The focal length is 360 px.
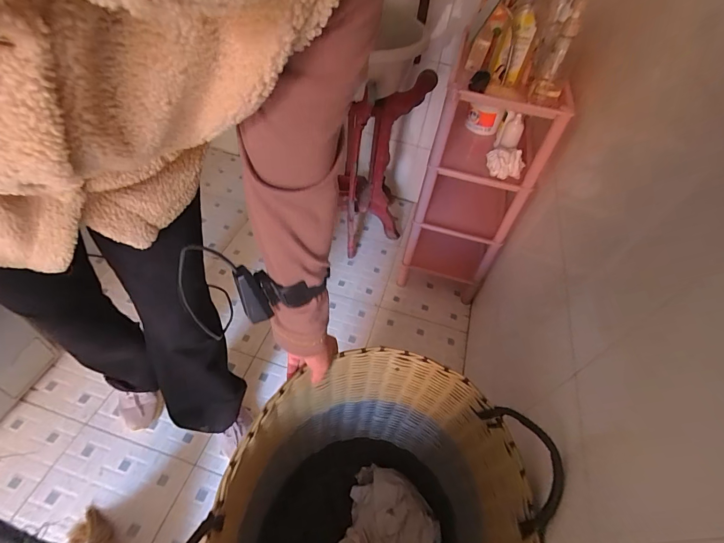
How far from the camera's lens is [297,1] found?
0.577 feet

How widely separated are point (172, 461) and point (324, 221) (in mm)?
837

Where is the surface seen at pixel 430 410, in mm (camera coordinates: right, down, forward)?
(127, 256, 672)

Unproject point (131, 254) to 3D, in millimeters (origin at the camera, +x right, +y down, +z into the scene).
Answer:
(-327, -24, 514)

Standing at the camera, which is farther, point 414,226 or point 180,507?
point 414,226

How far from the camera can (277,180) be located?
0.312 meters

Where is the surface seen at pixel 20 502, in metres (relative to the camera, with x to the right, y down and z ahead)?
(-0.744, 0.504, 0.792)

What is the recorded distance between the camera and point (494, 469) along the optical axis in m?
0.569

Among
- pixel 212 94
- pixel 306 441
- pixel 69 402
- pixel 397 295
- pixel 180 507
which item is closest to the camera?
pixel 212 94

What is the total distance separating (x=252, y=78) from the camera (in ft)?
0.689

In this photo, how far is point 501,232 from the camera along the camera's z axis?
999 mm

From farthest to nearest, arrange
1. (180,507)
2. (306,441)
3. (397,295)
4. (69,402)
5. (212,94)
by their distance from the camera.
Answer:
(397,295)
(69,402)
(180,507)
(306,441)
(212,94)

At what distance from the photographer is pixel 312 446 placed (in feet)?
2.375

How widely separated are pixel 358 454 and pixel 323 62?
0.876 metres

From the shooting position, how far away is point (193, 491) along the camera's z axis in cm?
83.6

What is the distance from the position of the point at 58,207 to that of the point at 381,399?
0.572 metres

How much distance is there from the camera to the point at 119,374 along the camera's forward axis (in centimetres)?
88.4

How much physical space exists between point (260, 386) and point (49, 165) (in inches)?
35.85

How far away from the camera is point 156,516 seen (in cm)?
80.0

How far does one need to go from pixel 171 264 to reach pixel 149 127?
338mm

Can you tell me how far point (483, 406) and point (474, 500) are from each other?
8.63 inches

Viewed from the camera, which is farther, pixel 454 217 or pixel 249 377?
pixel 454 217

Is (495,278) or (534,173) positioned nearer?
(534,173)
